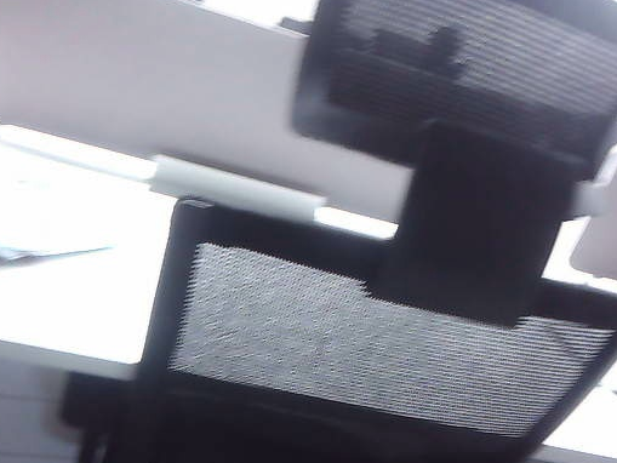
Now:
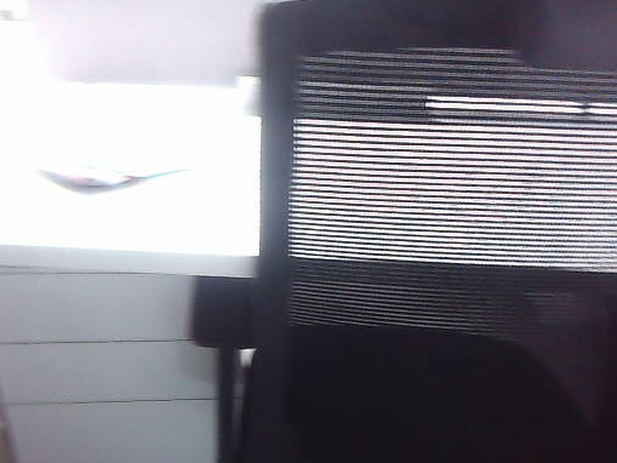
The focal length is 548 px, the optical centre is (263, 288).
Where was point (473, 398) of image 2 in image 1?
out of view
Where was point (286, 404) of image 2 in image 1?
out of view
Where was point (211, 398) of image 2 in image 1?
[70, 457]
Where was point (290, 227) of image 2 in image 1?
[172, 355]
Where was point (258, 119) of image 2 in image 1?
[159, 274]
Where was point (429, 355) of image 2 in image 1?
out of view
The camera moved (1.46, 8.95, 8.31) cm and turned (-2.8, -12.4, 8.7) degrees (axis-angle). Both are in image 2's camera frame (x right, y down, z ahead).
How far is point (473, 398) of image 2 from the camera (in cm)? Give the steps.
Match in image 1: out of view, so can't triangulate
Estimated depth ≈ 53.6 cm
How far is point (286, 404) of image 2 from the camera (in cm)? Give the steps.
Match in image 1: out of view, so can't triangulate
Estimated depth ≈ 54.9 cm
